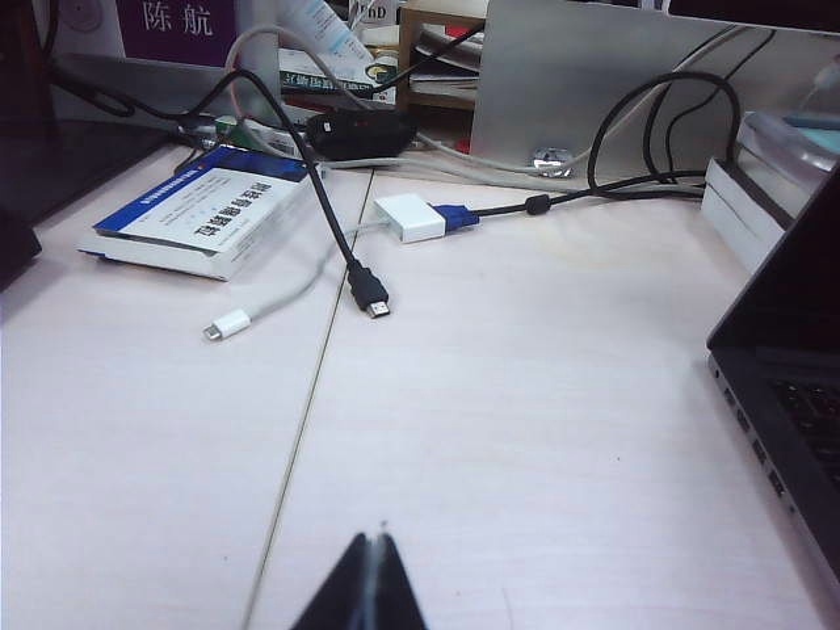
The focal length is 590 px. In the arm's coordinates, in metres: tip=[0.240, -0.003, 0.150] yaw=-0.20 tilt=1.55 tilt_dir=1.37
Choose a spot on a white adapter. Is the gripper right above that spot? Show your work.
White adapter: at (410, 217)
Spot straight below the gripper: below the picture
Error right in the picture ≈ -0.006 m
Error up in the picture ≈ 0.396 m
Picture right, in the arm's axes = (cos(yaw), sin(yaw)) = (cos(-0.20), sin(-0.20)) = (0.980, -0.199)
Picture up, in the arm's axes = (-sin(yaw), cos(yaw)) = (0.199, 0.980)
Move = error right · picture right + error up · picture up = -0.006 · (0.980, -0.199) + 0.396 · (0.199, 0.980) = (0.073, 0.389) m
Goal = tip + move = (0.240, -0.003) + (0.073, 0.389) = (0.313, 0.386) m
Length of the move = √(0.073² + 0.389²) = 0.396 m
Lined up (within 0.02 m)? 0.396 ≥ 0.02, so no
